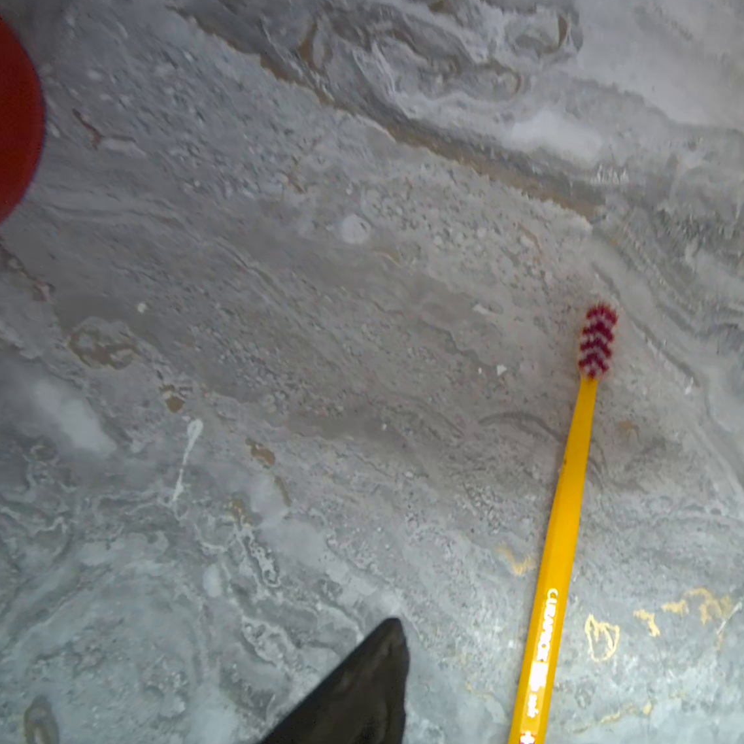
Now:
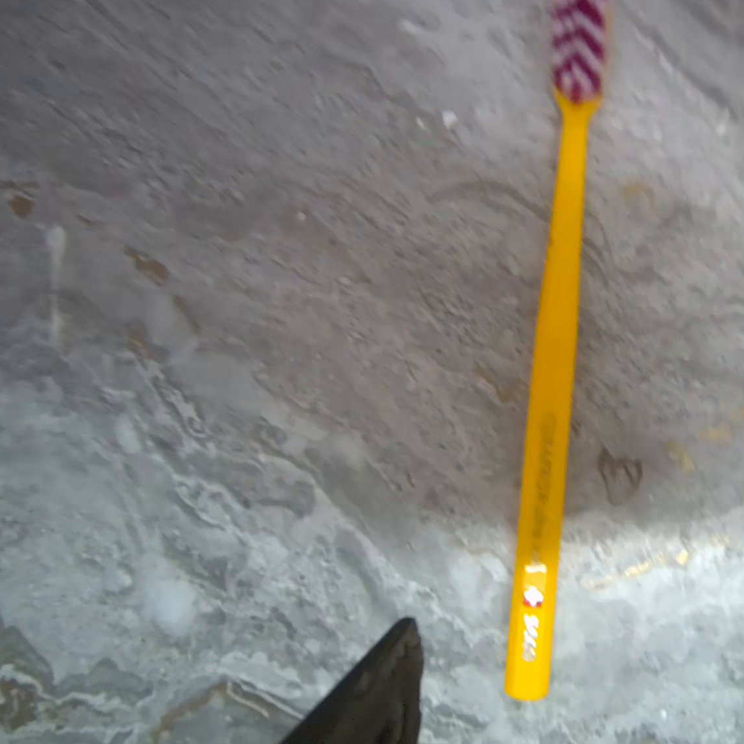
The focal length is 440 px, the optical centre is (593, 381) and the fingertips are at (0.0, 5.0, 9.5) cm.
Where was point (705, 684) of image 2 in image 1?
out of view
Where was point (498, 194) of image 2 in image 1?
[529, 422]
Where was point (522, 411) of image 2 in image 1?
[531, 581]
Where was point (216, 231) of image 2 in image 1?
[318, 431]
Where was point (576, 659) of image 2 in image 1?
out of view
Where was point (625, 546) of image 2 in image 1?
[602, 697]
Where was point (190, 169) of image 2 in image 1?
[308, 388]
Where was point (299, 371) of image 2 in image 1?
[362, 539]
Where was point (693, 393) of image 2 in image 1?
[661, 575]
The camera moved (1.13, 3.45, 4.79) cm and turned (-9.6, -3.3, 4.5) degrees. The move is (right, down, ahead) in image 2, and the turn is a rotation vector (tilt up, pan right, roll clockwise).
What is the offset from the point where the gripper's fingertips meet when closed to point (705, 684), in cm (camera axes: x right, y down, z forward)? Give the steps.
Match in image 1: out of view, so can't triangulate
Depth by eye ~ 14.1 cm
Right of the camera ~ 3.6 cm
Down from the camera ~ 9.1 cm
From the fingertips = (right, down, depth) - fingertips = (3.6, 9.1, 14.1) - (0.0, 5.0, 9.5) = (3.6, 4.1, 4.6) cm
Between the fingers? no
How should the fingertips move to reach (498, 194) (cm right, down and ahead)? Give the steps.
Match in image 1: (529, 422)
Lens distortion: small, but non-square pixels can throw off triangulation
Depth by eye ~ 11.7 cm
Right of the camera ~ -2.5 cm
Down from the camera ~ -4.7 cm
From the fingertips = (right, down, depth) - fingertips = (-2.5, -4.7, 11.7) - (0.0, 5.0, 9.5) = (-2.5, -9.7, 2.2) cm
Between the fingers? no
